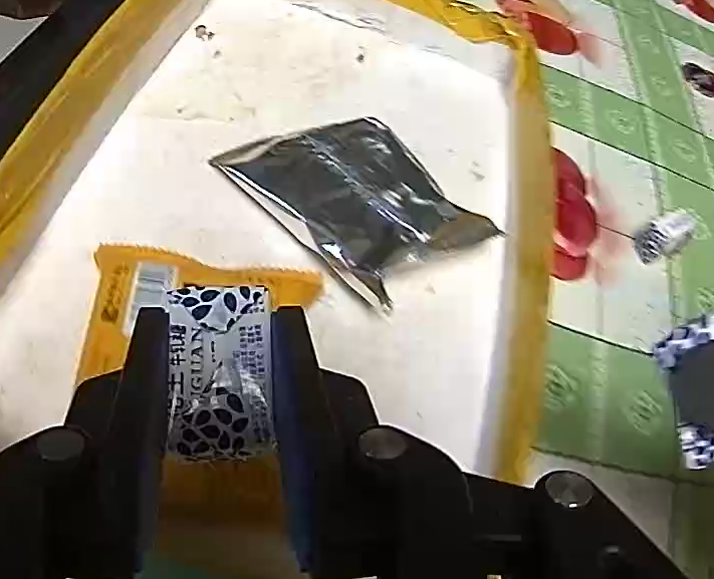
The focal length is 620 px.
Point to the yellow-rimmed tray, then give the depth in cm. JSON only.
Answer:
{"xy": [535, 211], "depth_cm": 24.8}

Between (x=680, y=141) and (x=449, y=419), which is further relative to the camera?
(x=680, y=141)

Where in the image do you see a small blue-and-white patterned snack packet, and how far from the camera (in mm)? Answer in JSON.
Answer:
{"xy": [216, 361], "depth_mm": 119}

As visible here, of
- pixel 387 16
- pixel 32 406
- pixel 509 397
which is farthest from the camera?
pixel 387 16

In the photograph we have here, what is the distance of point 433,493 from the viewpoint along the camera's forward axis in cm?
7.8

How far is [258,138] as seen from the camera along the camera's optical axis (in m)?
0.268

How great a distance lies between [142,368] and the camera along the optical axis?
0.326ft

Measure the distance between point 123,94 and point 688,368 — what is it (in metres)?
0.238

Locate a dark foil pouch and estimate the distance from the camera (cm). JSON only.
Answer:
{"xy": [354, 191], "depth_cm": 23.8}

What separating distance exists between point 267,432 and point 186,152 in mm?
170

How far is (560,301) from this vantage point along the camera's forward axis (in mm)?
271

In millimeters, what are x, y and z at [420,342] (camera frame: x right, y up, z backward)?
(25, -21, -238)

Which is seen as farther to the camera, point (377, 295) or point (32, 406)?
point (377, 295)

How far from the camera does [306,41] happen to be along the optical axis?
31.1 cm

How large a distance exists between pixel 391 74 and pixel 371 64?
0.48 inches

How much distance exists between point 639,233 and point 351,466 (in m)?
0.279

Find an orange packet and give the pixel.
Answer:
(129,301)

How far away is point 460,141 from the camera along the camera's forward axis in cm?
30.3

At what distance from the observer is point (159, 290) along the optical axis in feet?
0.645

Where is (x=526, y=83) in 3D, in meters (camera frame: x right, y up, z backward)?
(0.091, 0.101, -0.301)

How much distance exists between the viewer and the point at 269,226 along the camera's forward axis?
0.802 feet
